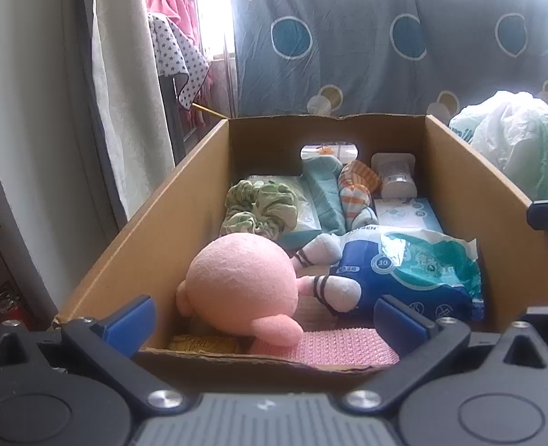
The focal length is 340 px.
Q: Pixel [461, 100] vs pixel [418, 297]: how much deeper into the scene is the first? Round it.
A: 107 cm
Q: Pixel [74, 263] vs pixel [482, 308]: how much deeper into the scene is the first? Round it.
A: 49 cm
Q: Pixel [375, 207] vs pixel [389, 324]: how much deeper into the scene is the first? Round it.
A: 28 cm
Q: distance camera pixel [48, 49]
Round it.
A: 54 cm
